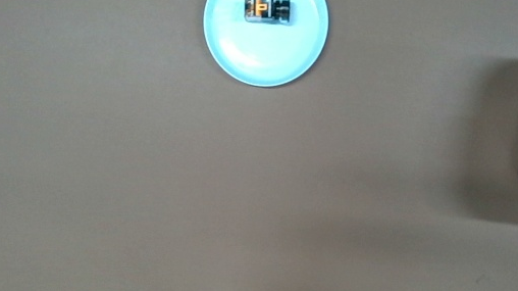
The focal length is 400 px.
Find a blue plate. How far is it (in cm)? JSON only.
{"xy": [262, 54], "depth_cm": 60.8}
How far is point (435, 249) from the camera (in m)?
0.662
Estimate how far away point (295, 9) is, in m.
0.594
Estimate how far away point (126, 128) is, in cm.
64.1
